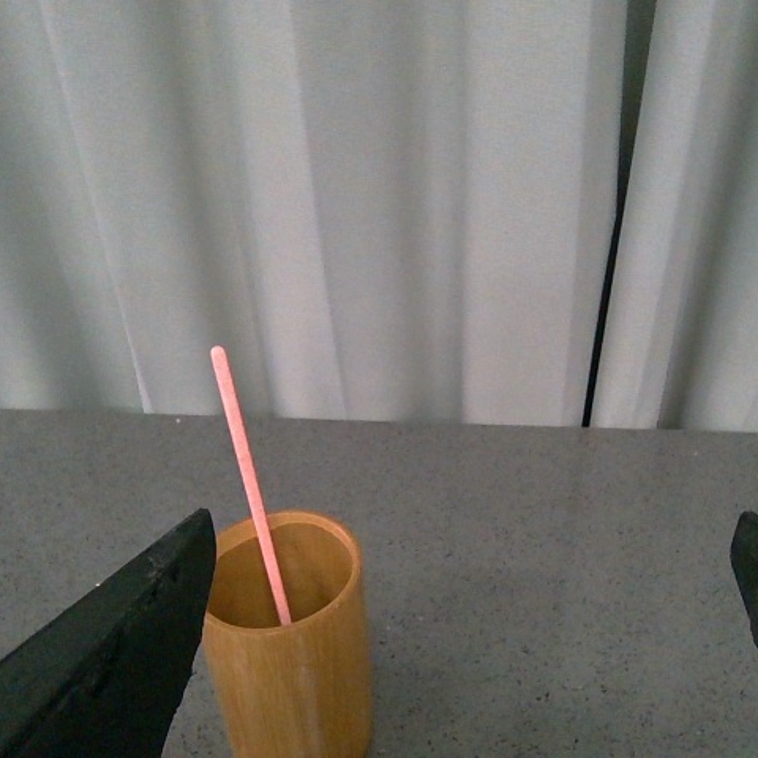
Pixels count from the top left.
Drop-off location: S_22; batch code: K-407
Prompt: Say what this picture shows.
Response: A thin pink stick leans inside a brownish-orange cup on a speckled grey surface, with a pale curtain behind it.

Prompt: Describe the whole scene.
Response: A brownish-orange cup with a thin pink stick in it stands on a speckled grey surface. Dark gripper fingers show at the left and right edges. A pale grey curtain hangs in folds across the background.

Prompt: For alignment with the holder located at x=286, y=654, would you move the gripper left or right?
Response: From what I can see, left.

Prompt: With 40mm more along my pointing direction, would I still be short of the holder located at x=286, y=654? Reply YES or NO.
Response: YES

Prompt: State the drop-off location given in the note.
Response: S_22

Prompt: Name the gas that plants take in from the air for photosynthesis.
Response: Carbon dioxide

